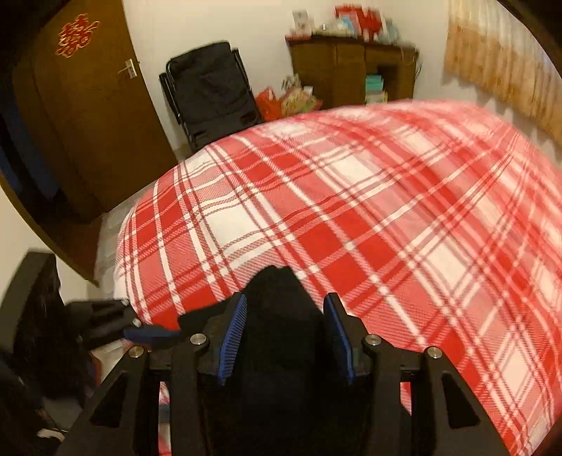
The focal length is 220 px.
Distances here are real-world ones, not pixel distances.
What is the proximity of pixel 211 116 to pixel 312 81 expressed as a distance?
0.820 m

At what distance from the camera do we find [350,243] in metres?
0.186

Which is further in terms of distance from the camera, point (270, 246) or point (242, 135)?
point (242, 135)

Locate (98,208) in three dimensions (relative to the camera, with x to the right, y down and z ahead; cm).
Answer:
(-168.6, -30.5, 144.2)

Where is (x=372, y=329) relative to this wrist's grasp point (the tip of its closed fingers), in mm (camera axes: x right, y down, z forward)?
(68, 30, 16)

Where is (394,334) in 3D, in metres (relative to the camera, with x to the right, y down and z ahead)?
(0.087, 0.072, 0.140)

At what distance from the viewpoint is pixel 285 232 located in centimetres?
19.5

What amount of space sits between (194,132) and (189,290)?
1531 millimetres

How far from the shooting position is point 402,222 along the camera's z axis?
7.64 inches

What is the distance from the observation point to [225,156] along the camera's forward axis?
28.2 centimetres

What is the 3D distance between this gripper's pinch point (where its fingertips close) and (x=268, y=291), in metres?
0.021

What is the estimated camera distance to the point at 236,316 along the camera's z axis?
0.099 metres

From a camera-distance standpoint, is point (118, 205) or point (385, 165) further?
point (118, 205)

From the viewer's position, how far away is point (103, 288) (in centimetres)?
101.6

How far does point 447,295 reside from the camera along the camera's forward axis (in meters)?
0.148

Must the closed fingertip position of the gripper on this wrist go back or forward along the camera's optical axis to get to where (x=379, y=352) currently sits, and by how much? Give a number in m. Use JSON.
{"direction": "back", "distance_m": 0.061}

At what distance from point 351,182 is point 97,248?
1.851 meters

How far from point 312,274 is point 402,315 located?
0.084 m

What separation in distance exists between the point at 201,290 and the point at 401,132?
0.364 meters

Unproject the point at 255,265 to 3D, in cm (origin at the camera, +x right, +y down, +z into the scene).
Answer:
(-2.2, 2.0, 17.8)

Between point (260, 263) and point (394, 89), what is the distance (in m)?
2.074

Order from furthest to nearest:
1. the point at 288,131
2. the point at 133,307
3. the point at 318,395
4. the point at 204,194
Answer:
the point at 288,131, the point at 204,194, the point at 133,307, the point at 318,395

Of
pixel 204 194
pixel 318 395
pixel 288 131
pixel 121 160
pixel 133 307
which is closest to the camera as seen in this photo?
pixel 318 395

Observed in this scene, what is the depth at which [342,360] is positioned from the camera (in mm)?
73

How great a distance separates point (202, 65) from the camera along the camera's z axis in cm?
109.8

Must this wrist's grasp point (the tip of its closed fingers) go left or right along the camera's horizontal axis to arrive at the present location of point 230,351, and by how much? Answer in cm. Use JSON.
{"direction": "left", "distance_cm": 2.3}
